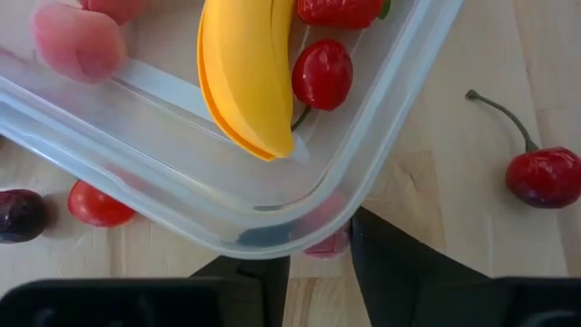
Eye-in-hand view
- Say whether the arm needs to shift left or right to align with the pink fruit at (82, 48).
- Left.
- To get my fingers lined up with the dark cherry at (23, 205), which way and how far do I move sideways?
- Left by 0.122 m.
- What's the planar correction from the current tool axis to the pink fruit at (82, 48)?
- Left by 0.097 m, up by 0.060 m.
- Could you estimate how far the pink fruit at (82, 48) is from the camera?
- 0.120 m.
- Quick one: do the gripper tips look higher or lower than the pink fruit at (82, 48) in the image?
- Lower.
